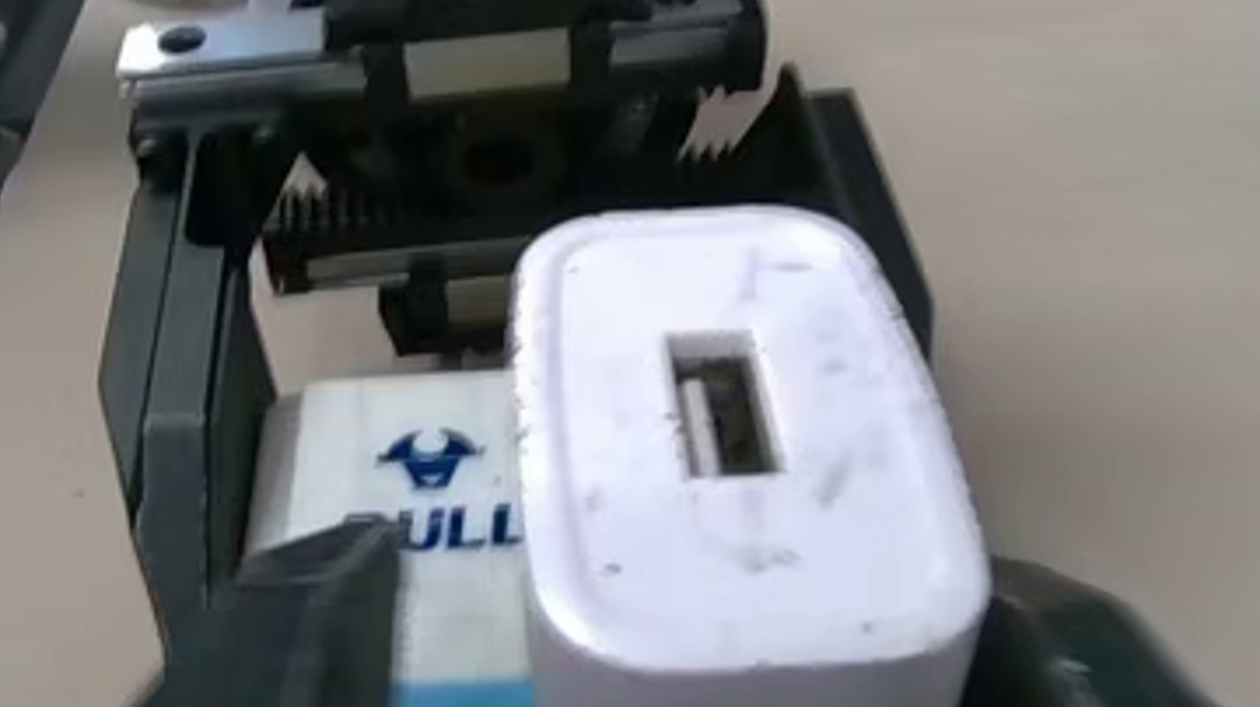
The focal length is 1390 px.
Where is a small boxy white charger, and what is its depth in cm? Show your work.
Position in the image: (754, 547)
Endpoints: (529, 659), (970, 638)
Apparent size = sqrt((970 - 529)^2 + (659 - 638)^2) = 441 px
True size ≈ 2.4 cm
Depth = focal length * true size / apparent size = 1390 * 2.4 / 441 = 7.6 cm
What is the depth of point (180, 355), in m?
0.14
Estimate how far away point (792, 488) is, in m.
0.08
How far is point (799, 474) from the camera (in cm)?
8.1
